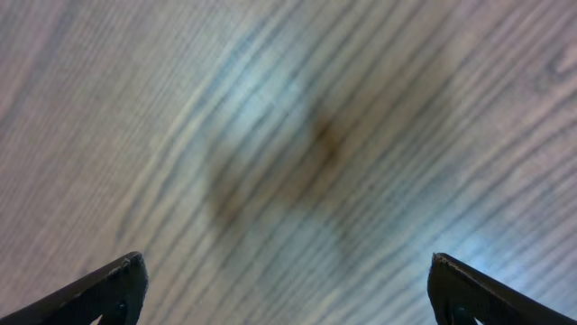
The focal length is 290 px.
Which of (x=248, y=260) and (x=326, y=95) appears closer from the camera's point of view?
(x=326, y=95)

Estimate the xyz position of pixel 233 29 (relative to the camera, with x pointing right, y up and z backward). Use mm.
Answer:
(-27, 66, -147)

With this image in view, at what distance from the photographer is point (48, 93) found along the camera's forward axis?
0.536 ft

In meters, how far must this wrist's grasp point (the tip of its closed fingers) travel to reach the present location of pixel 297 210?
0.07

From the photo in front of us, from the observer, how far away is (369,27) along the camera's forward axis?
139 mm

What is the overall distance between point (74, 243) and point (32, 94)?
3.55 inches

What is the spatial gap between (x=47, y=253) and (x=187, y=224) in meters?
0.10

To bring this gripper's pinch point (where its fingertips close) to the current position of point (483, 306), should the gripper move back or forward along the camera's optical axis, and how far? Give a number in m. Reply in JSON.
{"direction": "back", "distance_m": 0.026}

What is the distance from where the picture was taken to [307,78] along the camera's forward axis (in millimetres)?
147

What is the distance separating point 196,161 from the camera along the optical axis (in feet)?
0.53

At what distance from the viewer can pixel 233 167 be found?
6.26 inches

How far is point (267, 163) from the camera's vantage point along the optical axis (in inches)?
6.17

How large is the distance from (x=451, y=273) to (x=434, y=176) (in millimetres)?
76

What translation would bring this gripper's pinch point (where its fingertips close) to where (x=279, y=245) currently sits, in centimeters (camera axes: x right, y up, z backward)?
(-0.4, -1.2, -6.9)

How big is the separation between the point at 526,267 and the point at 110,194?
0.23m

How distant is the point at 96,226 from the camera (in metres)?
0.17

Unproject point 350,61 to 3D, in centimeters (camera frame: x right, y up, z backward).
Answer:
(3.2, 4.9, -14.3)

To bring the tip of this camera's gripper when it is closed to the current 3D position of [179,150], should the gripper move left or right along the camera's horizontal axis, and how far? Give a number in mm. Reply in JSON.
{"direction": "left", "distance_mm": 58}

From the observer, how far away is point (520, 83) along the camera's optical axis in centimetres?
13.7

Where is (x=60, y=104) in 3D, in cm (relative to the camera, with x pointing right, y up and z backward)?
(-12.7, 3.2, -16.4)

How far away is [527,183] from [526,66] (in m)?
0.06

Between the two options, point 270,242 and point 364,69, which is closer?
point 364,69

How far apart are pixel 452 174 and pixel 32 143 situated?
23.2cm

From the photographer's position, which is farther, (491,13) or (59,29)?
(59,29)

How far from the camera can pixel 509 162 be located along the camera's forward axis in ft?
0.47
